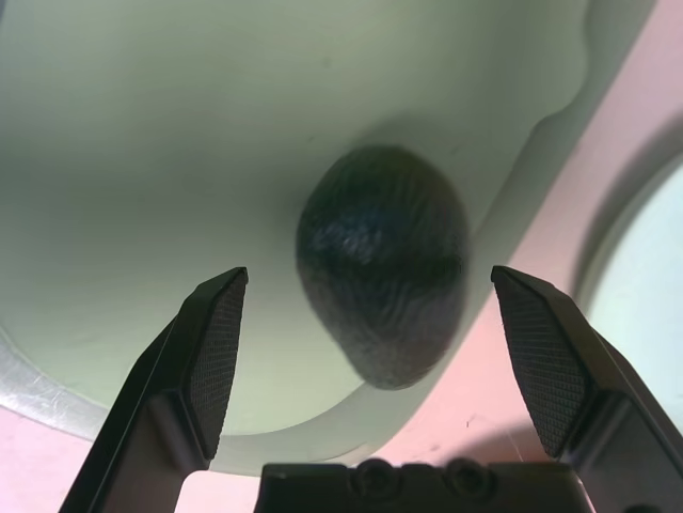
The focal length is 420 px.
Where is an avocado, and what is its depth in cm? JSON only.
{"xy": [383, 263], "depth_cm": 12.6}
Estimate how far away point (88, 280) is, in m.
0.15
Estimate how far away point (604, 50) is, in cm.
15.3
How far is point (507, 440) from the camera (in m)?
0.20
